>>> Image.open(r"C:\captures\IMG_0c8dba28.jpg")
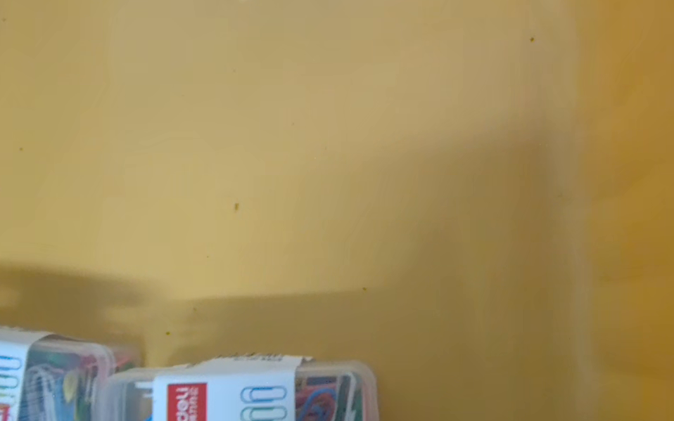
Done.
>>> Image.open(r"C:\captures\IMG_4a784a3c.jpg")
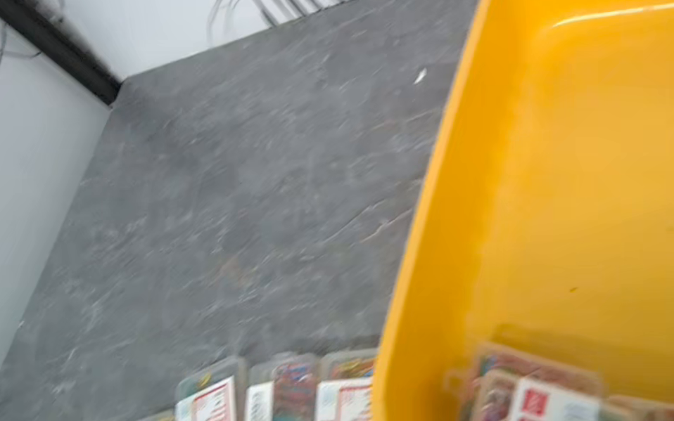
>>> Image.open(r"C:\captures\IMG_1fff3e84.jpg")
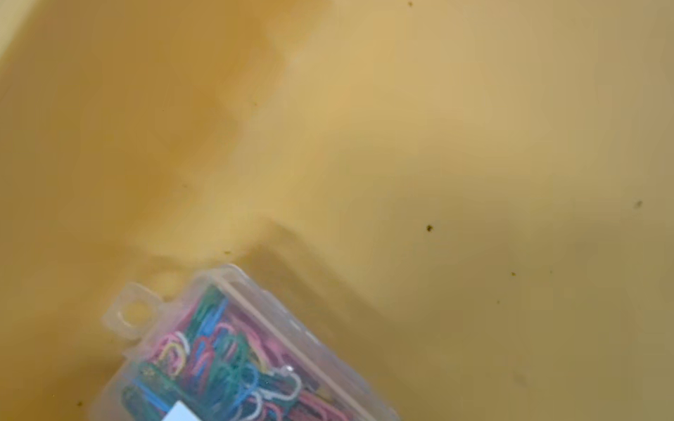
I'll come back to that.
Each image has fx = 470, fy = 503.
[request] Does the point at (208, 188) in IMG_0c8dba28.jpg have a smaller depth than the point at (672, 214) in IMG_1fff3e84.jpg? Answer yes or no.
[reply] no
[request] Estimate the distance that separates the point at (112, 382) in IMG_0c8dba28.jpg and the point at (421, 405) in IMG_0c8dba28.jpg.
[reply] 8.3 centimeters
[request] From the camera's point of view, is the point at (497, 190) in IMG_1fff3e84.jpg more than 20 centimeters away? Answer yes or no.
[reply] no
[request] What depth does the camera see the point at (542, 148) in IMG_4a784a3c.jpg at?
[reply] 31.6 centimeters
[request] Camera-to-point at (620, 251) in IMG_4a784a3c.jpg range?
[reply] 25.6 centimeters
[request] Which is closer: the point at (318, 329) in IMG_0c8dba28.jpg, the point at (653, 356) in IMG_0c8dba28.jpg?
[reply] the point at (653, 356) in IMG_0c8dba28.jpg
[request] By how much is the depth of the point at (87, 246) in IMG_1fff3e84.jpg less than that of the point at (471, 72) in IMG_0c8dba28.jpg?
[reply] 2.5 centimeters
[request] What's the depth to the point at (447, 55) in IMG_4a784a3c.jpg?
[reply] 41.8 centimeters
